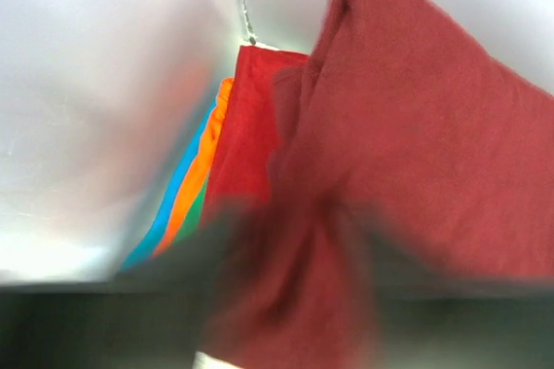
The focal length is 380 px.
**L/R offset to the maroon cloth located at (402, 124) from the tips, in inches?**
2.1 inches right

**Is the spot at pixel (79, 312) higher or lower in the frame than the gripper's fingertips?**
lower

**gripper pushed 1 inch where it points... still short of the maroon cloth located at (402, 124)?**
yes

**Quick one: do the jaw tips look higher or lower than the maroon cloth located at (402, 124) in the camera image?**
lower

